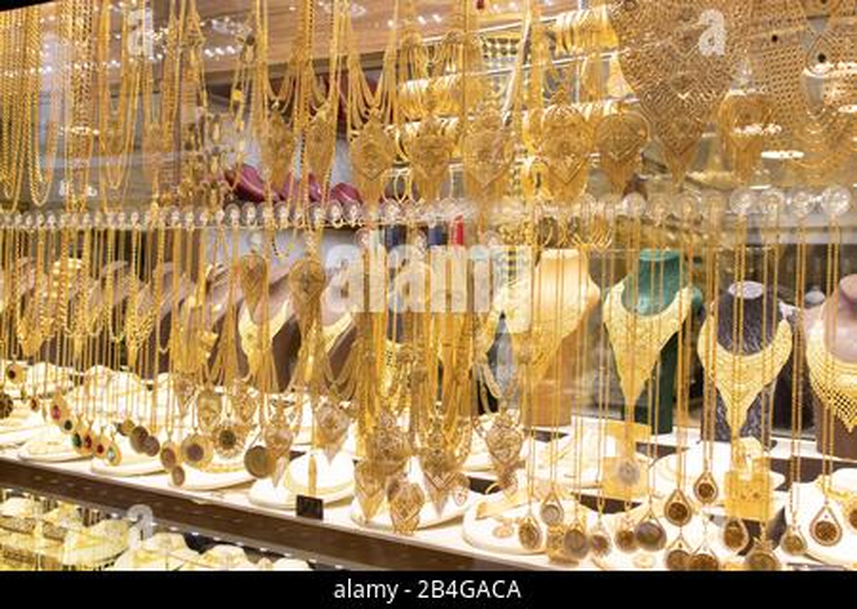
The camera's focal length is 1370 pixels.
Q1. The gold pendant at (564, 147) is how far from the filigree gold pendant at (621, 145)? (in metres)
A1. About 0.09 meters.

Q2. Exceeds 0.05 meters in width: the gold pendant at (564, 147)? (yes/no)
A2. Yes.

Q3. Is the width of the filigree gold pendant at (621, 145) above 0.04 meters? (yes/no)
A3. Yes.

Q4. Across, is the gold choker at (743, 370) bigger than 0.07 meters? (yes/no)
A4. Yes.

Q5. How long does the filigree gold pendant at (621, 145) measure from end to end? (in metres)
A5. About 0.10 meters.

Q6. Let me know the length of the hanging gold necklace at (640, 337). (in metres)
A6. About 0.19 meters.

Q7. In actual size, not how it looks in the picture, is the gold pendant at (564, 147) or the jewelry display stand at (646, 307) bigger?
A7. The jewelry display stand.

